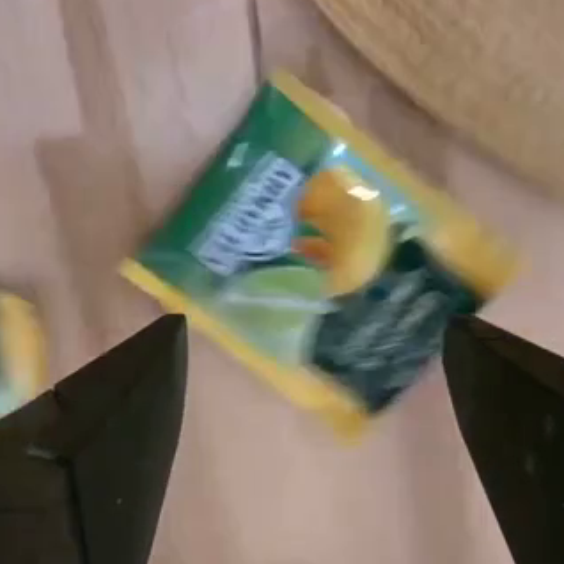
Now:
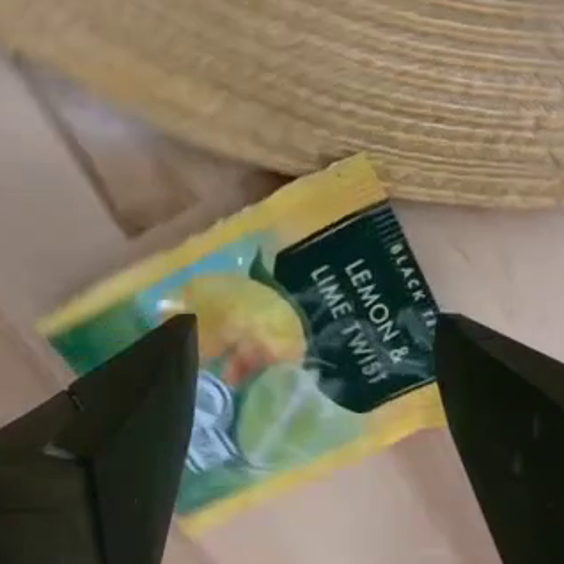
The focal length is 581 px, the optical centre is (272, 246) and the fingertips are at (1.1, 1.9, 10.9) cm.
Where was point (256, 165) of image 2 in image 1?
[388, 80]
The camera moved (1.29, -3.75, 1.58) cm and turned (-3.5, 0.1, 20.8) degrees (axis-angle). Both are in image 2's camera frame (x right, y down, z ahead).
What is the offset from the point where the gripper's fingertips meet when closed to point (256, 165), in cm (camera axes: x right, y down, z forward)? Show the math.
Match in image 1: (388, 80)
Lens distortion: small
With the camera's turn undone = (388, 80) rotated by (3.5, -0.1, -20.8) degrees = (315, 11)
Shift in y = 11 − 165 = -154 px
Pixels from centre = 11 − 246 = -235 px
Depth = (focal length × move down − pixels from centre × move ahead) ÷ shift = (581 × (-3.75) − (-235) × 1.58) ÷ (-154) = (-2178.75 − (-371.3)) ÷ (-154) = -1807.45 ÷ (-154) = 11.7 cm
Right of the camera = (x − centre x) × depth ÷ focal length = (256 − 272) × 11.7 ÷ 581 = -0.3 cm
Down from the camera = (y − centre y) × depth ÷ focal length = (165 − 246) × 11.7 ÷ 581 = -1.6 cm
From the fingertips = (right, down, depth) − fingertips = (-0.3, -1.6, 11.7) − (1.1, 1.9, 10.9) = (-1.4, -3.5, 0.8) cm
Would the fingertips close on that exact spot? no
